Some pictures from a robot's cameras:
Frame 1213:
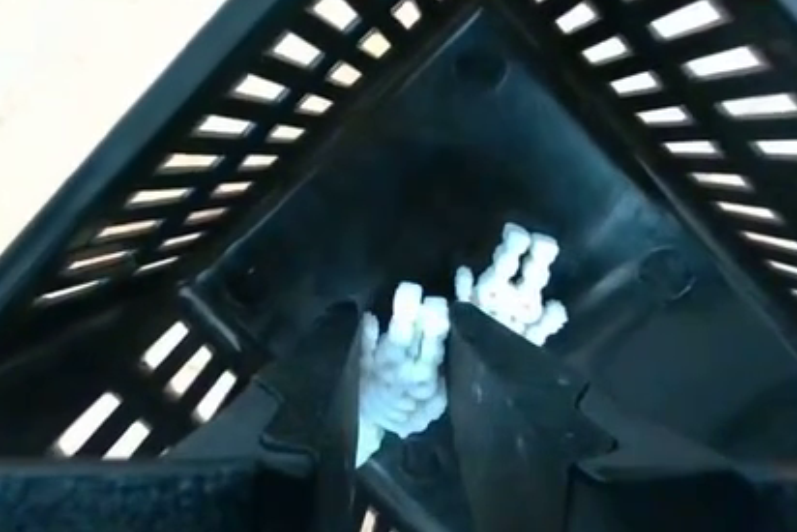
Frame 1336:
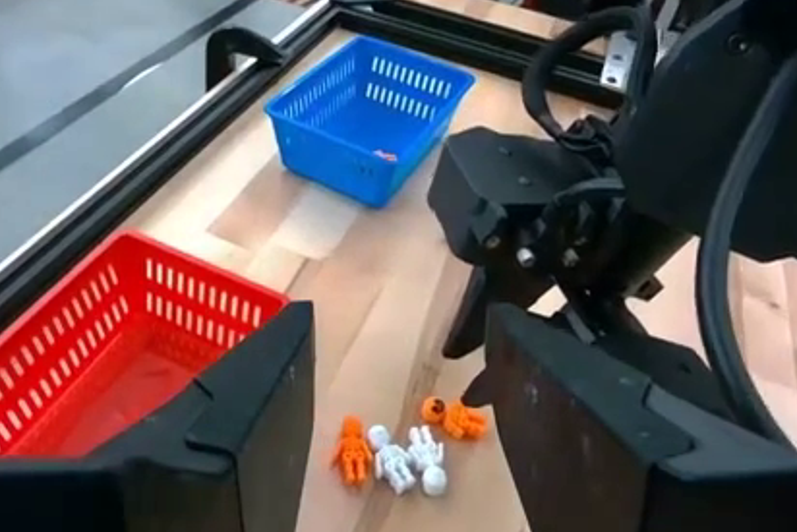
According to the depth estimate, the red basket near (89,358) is 34.7 cm from the camera.
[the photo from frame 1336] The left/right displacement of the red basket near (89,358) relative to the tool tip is 15.3 cm to the left.
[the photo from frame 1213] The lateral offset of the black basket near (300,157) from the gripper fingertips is 1.8 cm to the left.
